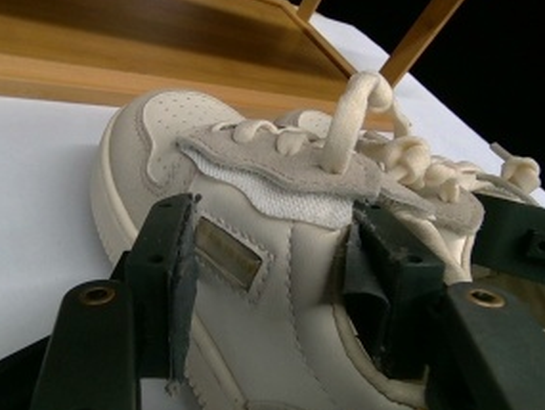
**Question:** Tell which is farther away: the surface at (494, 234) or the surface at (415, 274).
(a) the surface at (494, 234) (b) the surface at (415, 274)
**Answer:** a

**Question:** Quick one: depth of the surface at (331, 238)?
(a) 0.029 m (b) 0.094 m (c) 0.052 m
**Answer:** b

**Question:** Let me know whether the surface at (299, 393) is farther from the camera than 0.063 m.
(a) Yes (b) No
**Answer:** a

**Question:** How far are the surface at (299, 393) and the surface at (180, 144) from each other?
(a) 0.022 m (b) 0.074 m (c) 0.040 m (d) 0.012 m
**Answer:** b

